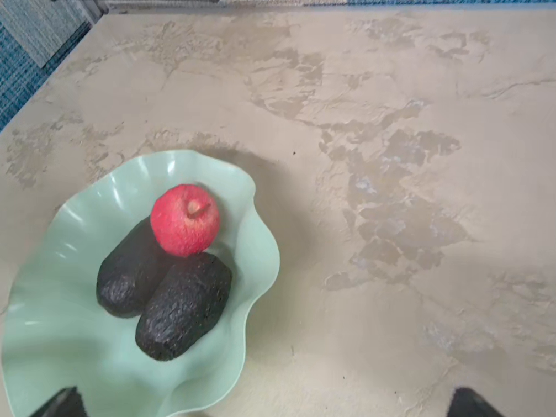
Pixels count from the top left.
Moving sideways, through which edge could the table avocado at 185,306 leave the frame after the shorter trip: left or right?
left
Is the table avocado more or less of a hazard to an arm working on the right side of the view than to one on the left?
less
The fruit bowl at 68,343 would vanish from the frame earliest under a pan in which direction, left or right?
right
